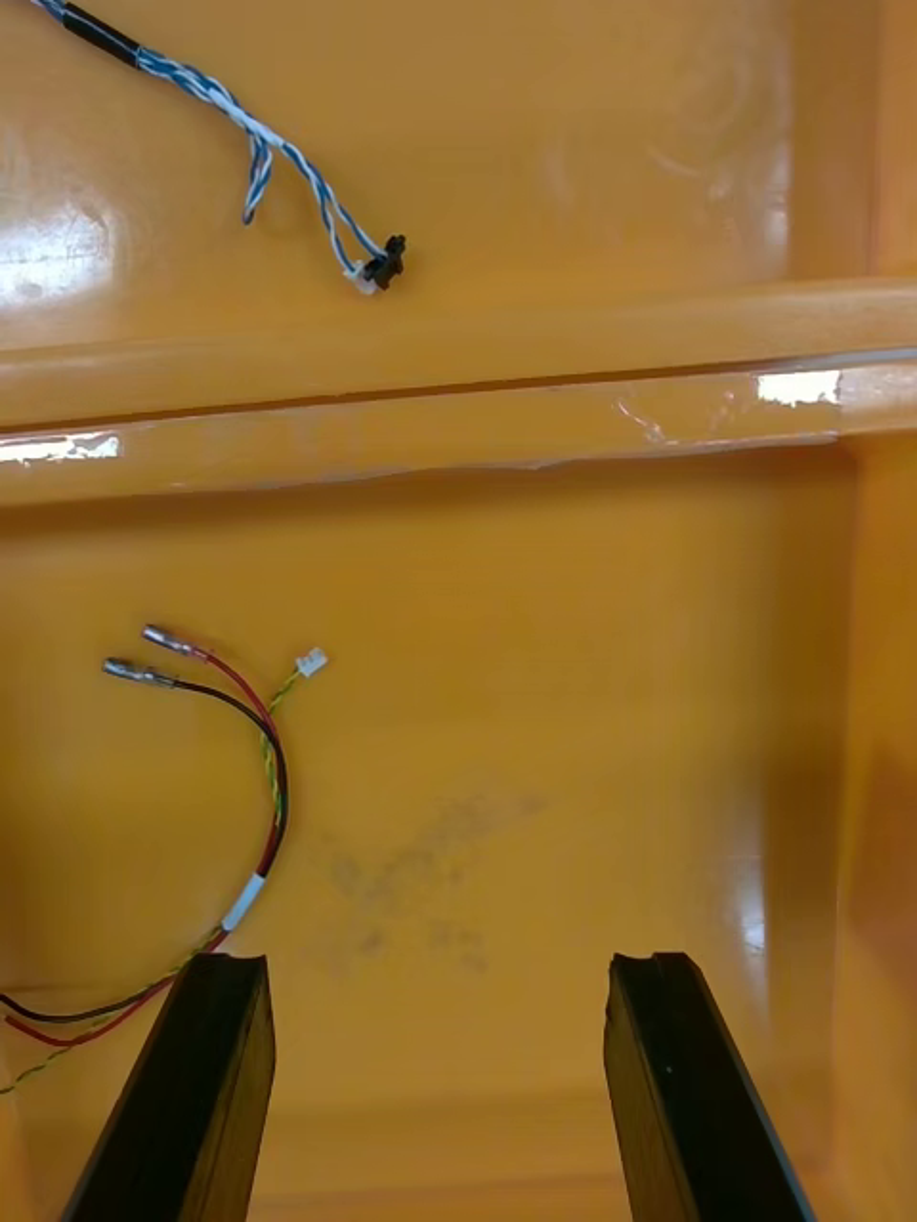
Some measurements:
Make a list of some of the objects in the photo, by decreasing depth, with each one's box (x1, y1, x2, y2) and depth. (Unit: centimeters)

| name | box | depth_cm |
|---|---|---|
| yellow plastic bin | [0, 0, 917, 1222] | 22.9 |
| blue and white cable | [32, 0, 390, 294] | 19.4 |

